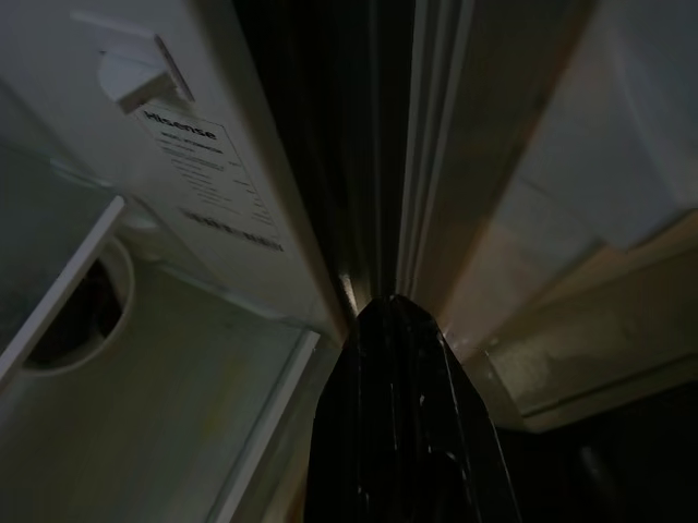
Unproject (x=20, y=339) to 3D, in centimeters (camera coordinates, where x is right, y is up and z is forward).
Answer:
(-33.7, -8.0, 44.8)

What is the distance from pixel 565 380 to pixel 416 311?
85.9 centimetres

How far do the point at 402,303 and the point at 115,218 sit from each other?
48.4 centimetres

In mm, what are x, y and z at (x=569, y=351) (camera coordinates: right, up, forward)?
(411, -172, 838)

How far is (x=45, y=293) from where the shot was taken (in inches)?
19.06

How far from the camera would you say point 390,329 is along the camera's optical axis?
0.093 metres

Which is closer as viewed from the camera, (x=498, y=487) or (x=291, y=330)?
(x=498, y=487)

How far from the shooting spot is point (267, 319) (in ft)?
2.358

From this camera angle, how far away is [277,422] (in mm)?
617

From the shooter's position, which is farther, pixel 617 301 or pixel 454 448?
pixel 617 301

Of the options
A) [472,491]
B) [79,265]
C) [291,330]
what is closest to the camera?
[472,491]

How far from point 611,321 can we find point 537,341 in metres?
0.144

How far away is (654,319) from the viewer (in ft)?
2.731

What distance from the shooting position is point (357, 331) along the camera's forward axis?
93 millimetres

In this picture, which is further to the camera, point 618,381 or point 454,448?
point 618,381

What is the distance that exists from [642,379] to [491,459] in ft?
3.084

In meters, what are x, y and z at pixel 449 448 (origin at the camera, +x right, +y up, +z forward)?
(0.015, -0.029, 0.068)

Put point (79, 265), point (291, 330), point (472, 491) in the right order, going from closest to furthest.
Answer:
point (472, 491) < point (79, 265) < point (291, 330)

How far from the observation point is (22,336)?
44.9 centimetres

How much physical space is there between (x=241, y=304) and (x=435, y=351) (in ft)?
2.228

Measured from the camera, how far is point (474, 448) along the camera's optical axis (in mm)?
69

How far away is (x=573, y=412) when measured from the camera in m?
0.826

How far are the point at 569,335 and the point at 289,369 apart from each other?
1.769 ft
